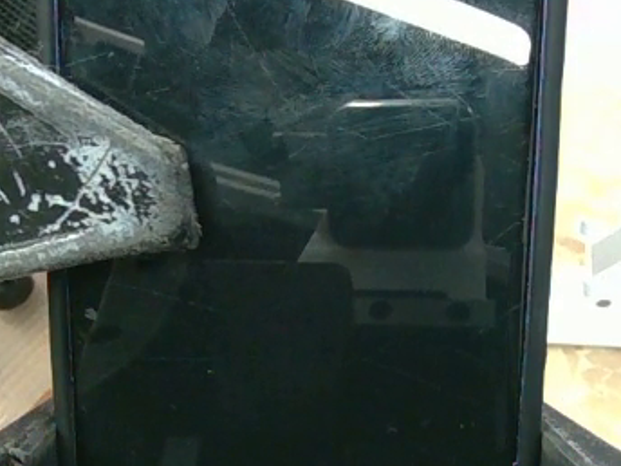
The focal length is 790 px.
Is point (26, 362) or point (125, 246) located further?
point (26, 362)

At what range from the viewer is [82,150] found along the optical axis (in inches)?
4.03

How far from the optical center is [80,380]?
0.116 metres

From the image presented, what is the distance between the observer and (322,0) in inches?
4.17

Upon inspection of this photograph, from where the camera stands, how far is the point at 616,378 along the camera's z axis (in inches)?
20.41

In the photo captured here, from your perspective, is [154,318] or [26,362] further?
[26,362]

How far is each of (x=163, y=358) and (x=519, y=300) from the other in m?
0.052

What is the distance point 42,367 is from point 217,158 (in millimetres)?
530

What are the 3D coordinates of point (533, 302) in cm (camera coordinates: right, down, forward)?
(3.2, 1.0, 11.1)

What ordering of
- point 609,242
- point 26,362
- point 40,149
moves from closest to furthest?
point 40,149 → point 609,242 → point 26,362

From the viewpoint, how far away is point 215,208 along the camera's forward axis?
111 millimetres

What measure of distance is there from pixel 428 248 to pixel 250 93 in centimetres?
3.2

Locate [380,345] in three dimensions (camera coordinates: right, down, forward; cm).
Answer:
(1.0, 1.6, 11.3)

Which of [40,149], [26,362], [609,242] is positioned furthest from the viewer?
[26,362]

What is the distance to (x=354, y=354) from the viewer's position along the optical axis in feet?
0.371

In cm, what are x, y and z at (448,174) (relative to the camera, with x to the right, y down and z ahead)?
(1.9, -0.8, 10.9)

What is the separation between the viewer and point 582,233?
0.599 meters

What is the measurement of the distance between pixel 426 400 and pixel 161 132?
0.054 m

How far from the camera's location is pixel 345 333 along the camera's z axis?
0.370 feet

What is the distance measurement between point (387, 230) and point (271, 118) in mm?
22

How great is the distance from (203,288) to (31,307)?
1.825 feet

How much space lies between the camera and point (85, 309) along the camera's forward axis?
114mm
